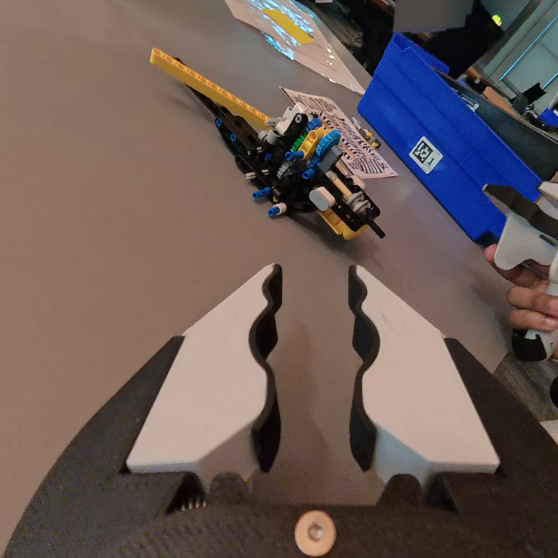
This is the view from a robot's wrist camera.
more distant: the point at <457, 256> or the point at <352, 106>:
point at <352, 106>
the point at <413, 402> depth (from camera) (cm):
7.1
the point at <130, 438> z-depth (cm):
7.0
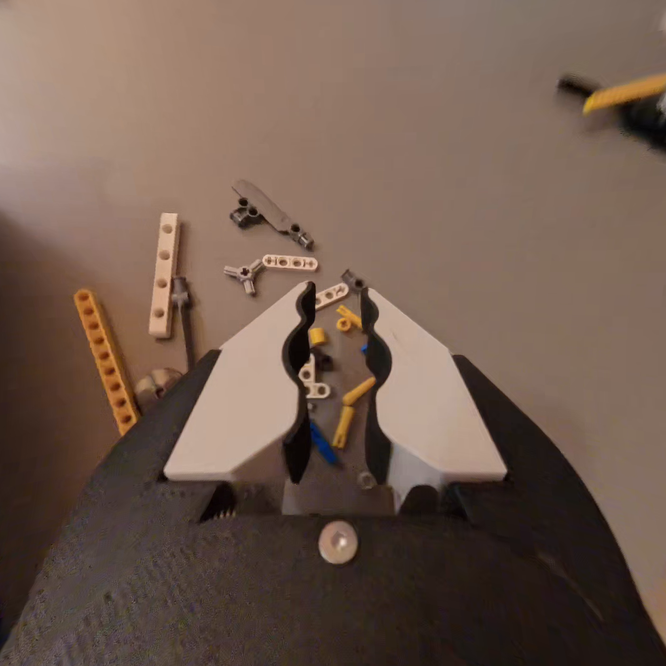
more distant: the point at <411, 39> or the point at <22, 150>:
point at <411, 39>
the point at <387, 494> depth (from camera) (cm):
16.6
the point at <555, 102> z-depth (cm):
26.7
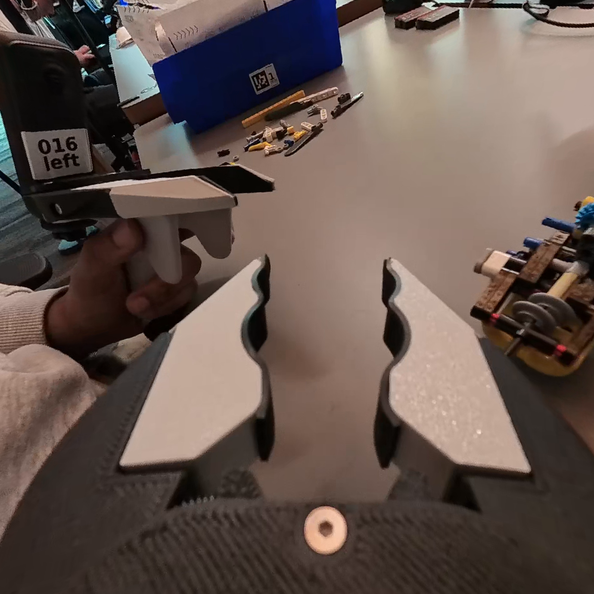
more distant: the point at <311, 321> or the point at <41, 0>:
point at <41, 0>
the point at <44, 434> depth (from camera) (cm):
19.5
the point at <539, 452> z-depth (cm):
6.1
